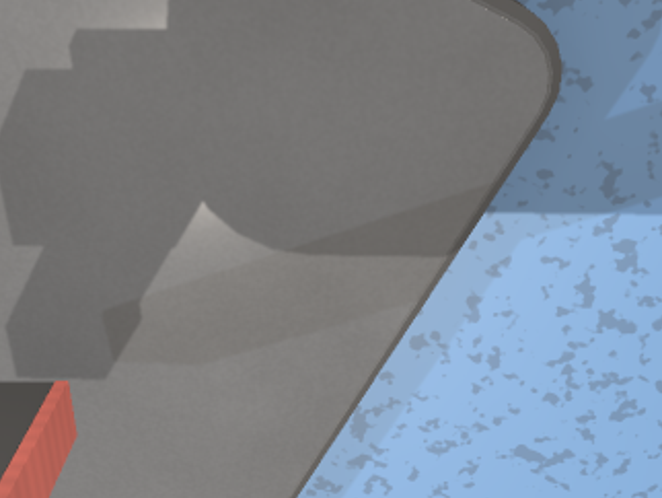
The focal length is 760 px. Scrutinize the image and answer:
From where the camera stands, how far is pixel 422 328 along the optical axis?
116 millimetres

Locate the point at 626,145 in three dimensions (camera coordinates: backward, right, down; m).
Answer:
(-0.102, 0.039, -0.014)

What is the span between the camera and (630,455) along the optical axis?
12.7cm

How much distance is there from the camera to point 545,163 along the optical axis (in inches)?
4.07

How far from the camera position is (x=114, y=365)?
0.363ft

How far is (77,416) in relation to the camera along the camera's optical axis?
11.5 centimetres

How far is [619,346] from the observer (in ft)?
0.384

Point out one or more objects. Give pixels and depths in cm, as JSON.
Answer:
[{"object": "phone", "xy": [181, 194], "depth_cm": 9.8}]

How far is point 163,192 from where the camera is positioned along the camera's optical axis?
0.097 metres

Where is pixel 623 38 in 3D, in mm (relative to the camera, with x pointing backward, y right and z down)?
(-95, 37, -27)

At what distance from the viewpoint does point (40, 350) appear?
11.0 centimetres
